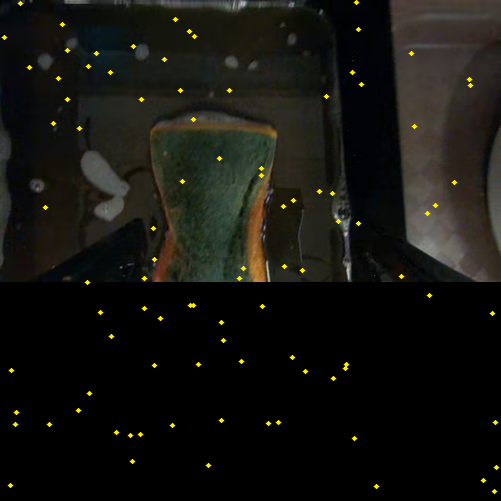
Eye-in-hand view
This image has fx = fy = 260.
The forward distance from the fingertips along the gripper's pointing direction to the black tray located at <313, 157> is two inches.
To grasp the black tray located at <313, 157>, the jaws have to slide right.
